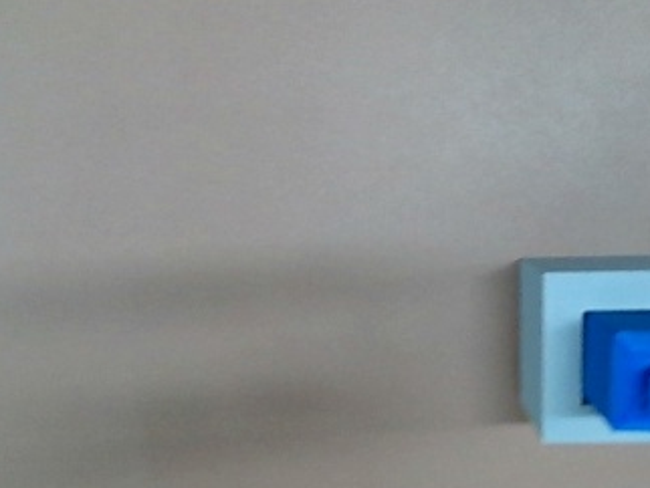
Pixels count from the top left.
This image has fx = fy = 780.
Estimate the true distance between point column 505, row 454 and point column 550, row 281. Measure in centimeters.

14.3 centimeters

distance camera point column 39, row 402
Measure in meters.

0.504 meters

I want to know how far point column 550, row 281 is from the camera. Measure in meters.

0.391 meters

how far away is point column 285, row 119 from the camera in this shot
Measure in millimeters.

473 millimeters

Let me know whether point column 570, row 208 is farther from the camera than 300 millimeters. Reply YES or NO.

YES

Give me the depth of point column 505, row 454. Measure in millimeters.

479 millimeters

